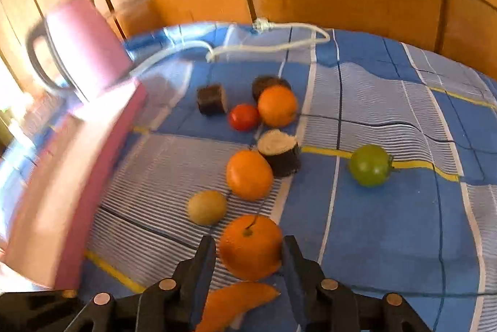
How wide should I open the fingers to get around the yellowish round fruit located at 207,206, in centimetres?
2.8 centimetres
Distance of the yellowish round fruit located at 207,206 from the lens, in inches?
5.8 inches
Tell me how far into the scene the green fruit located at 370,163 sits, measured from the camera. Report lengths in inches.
5.4 inches
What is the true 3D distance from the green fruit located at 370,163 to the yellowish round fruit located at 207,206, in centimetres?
11.6 centimetres
